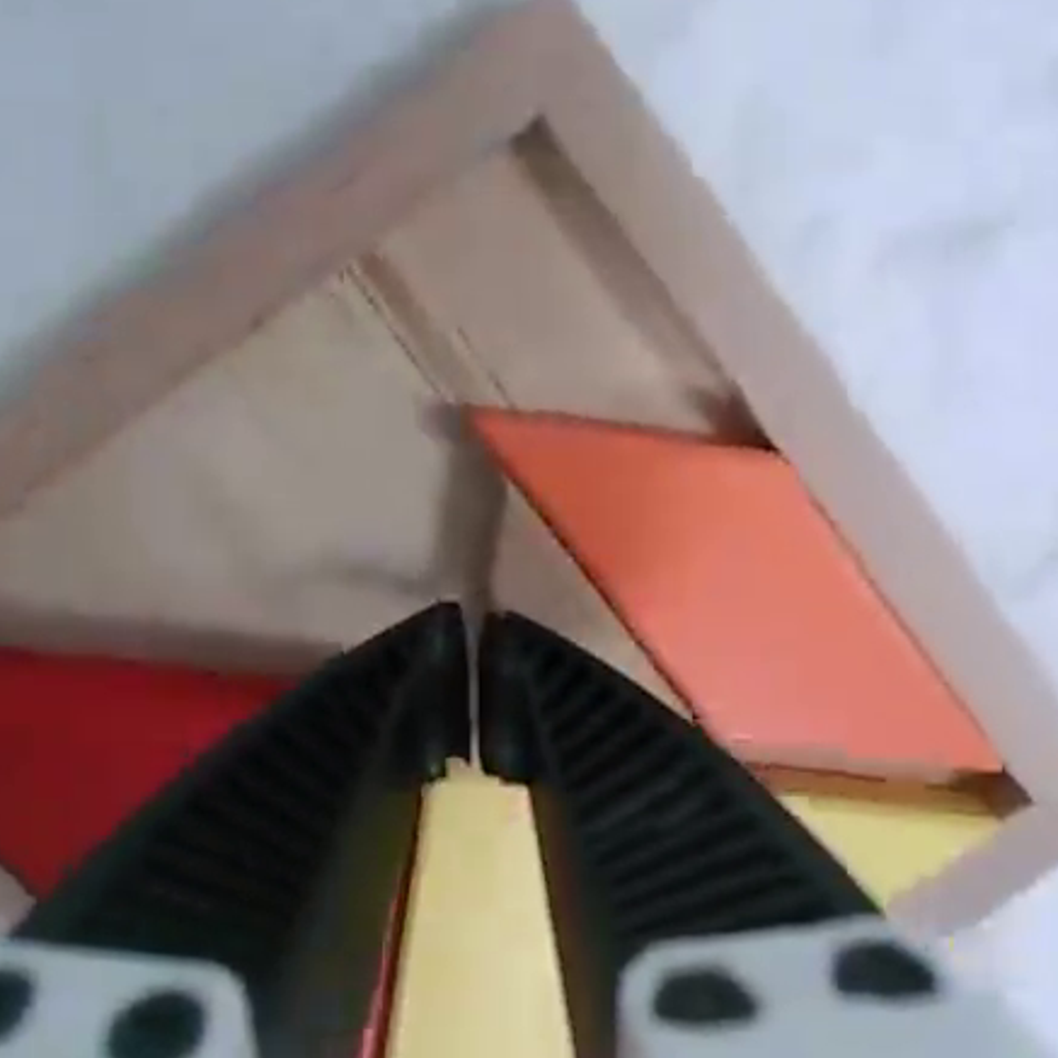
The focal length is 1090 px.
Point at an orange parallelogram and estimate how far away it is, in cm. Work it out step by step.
Position in the image: (729, 587)
Endpoints: (651, 658), (829, 521)
Size in pixels = √((829 − 651)² + (658 − 521)²) = 225 px
Real size ≈ 2.5 cm
Distance = focal length × real size ÷ size in pixels = 1090 × 2.5 ÷ 225 = 12.1 cm
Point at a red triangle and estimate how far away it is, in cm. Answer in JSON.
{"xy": [42, 732], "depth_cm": 12.5}
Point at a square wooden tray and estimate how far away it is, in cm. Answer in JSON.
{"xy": [729, 330], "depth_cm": 12.0}
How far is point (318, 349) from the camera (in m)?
0.118
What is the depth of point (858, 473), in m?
0.124
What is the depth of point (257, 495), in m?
0.122
